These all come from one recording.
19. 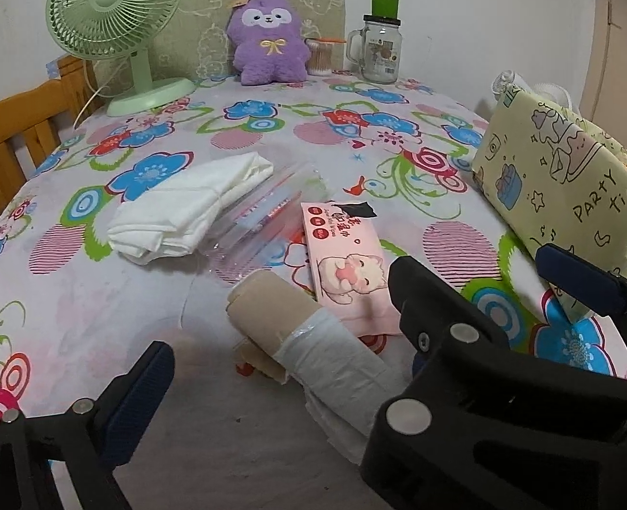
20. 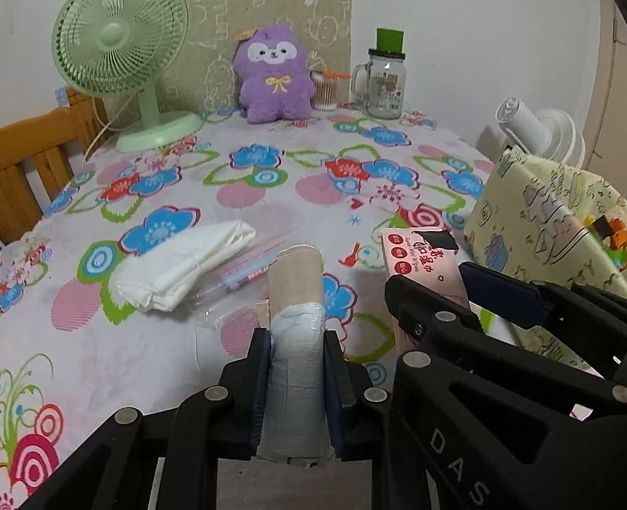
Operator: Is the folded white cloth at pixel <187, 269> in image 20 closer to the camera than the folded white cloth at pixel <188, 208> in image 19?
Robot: No.
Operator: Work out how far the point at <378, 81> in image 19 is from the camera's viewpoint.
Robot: 493 mm.
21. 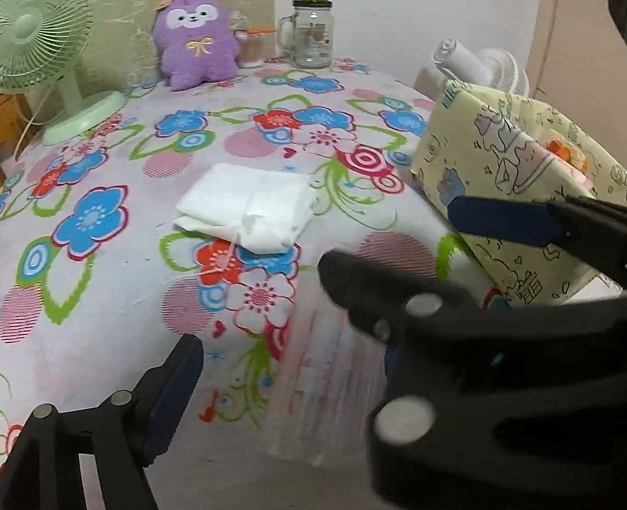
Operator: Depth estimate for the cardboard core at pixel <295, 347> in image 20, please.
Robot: 104 mm.
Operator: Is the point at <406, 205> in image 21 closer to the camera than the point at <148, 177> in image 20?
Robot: Yes.
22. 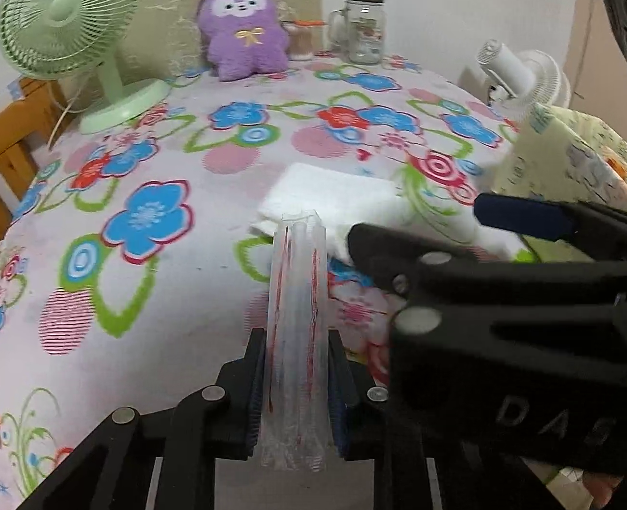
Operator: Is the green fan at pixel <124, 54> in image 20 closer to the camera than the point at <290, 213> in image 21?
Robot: No.
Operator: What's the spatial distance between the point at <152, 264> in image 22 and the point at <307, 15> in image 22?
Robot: 584 mm.
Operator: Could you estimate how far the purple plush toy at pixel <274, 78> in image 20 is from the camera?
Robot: 448 mm.
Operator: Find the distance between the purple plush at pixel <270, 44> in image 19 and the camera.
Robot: 413 mm.
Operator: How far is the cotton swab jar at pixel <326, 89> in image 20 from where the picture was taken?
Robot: 523 mm.
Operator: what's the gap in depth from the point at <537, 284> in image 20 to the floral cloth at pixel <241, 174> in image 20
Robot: 236 mm.
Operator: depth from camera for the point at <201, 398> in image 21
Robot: 128 mm.
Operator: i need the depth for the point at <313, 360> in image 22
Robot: 102 mm.
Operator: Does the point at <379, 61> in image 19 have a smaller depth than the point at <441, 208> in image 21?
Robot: No.
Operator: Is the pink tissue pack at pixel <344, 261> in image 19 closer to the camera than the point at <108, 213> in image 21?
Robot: Yes.
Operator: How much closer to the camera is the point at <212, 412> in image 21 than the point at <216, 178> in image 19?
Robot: 26 mm.
